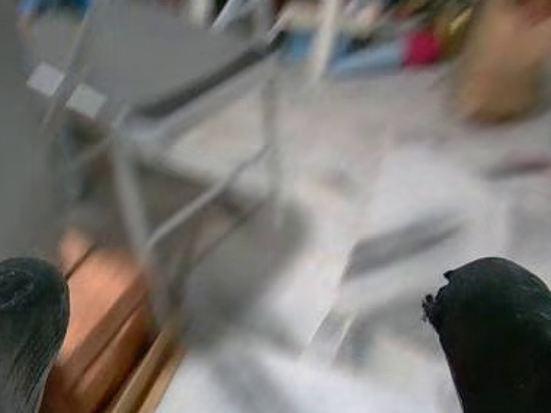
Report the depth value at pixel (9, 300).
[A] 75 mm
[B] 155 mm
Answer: A
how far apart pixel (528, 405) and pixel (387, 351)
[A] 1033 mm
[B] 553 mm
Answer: A
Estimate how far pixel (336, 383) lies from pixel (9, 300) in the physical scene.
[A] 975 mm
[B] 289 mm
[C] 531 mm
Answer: A
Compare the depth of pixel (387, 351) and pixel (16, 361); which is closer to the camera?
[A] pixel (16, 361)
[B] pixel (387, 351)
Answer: A
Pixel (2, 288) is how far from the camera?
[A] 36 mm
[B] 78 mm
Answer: B
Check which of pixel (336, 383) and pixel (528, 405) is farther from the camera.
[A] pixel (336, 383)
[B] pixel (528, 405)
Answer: A
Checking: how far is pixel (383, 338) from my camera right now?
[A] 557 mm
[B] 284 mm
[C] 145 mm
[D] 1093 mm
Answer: D
